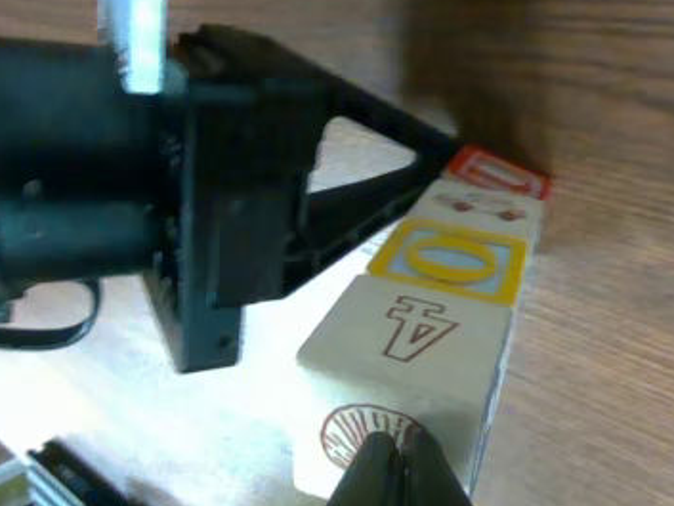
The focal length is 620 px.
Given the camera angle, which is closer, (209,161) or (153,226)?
(209,161)

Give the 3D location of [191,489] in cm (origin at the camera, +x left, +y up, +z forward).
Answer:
(8.8, -14.6, 39.5)

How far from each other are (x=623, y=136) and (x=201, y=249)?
121mm

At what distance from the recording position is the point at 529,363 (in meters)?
0.21

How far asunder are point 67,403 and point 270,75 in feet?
1.42

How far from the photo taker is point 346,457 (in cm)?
10.6

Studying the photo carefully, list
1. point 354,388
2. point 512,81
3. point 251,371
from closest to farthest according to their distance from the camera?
point 354,388 < point 512,81 < point 251,371

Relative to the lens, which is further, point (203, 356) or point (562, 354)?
point (562, 354)

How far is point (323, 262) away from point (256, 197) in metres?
0.05

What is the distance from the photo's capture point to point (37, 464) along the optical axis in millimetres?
514

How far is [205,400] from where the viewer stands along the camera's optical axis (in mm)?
357

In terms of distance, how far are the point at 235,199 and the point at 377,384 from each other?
4.9 cm

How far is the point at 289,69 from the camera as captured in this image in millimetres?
136

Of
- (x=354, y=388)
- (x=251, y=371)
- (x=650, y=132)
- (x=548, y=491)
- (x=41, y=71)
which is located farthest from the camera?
(x=251, y=371)

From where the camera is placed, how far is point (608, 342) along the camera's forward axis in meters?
0.19

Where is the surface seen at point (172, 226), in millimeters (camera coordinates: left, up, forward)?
(36, 6, 141)

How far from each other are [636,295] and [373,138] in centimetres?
10.8

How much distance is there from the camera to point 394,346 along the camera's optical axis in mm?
109

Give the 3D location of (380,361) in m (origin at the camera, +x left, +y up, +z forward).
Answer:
(-0.008, -0.018, 0.105)

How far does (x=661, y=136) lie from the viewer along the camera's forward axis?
0.16 meters

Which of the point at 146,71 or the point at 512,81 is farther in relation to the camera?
the point at 512,81

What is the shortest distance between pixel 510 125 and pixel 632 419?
10.2 centimetres

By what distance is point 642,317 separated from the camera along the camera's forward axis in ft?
0.59
